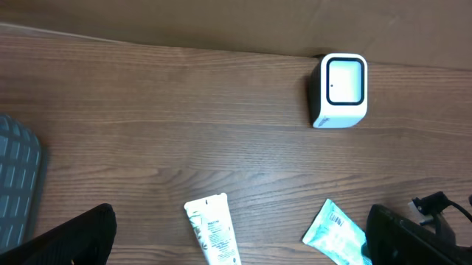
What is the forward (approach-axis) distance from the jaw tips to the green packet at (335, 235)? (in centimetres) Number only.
22.3
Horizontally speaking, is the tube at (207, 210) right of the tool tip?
no
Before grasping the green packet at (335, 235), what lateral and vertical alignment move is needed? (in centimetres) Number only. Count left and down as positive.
[-16.9, 27.0]
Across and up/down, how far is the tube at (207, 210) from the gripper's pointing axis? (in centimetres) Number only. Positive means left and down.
[4.8, 20.6]
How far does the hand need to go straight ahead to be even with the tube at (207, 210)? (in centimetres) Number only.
21.8
